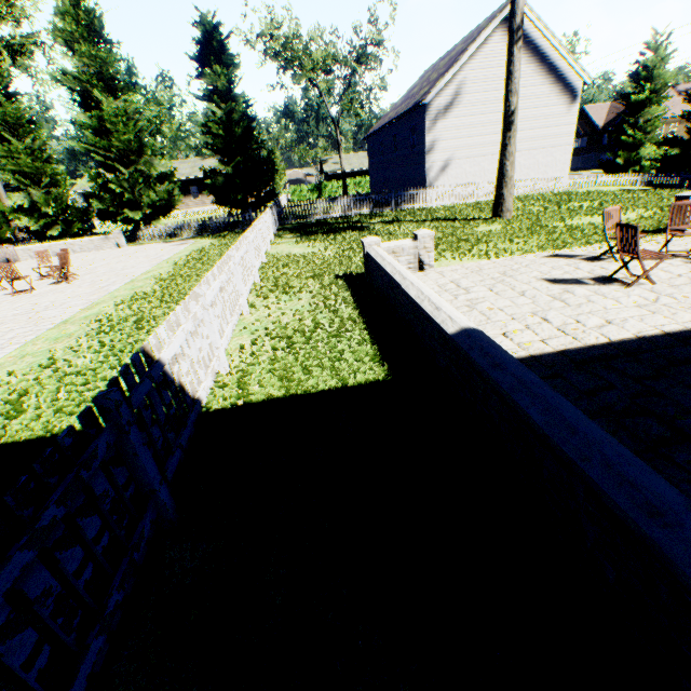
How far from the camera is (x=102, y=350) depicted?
672cm

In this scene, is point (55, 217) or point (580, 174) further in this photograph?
point (580, 174)

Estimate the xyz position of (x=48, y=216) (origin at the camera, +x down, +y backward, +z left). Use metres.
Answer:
(-8.29, -22.20, 19.12)

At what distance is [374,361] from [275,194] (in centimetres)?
2348

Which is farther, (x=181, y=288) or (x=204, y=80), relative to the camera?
(x=204, y=80)

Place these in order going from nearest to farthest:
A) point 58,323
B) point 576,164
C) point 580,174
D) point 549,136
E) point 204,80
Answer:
point 58,323 → point 204,80 → point 549,136 → point 580,174 → point 576,164

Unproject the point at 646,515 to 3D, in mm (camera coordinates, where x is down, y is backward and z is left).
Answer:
(853, -1733, -1509)

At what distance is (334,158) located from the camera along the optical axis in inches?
2062

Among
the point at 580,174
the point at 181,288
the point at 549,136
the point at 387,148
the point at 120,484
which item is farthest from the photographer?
the point at 580,174

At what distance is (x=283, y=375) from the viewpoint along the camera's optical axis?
5031 mm

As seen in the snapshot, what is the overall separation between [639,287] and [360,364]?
5.59m

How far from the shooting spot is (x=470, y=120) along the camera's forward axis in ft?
71.9

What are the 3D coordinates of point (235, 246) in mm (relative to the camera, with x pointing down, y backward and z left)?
(-2272, -7945, 2520)

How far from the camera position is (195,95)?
22.0m

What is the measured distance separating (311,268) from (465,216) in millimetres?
9765

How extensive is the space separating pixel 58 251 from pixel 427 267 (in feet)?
77.2

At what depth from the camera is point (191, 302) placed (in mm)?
4508

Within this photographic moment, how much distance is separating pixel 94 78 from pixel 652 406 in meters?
28.6

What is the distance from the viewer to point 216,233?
2259 centimetres

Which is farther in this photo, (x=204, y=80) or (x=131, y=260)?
(x=204, y=80)

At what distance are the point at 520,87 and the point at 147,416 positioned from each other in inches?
1100

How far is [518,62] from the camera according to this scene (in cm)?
1277

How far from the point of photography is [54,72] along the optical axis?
19000 mm
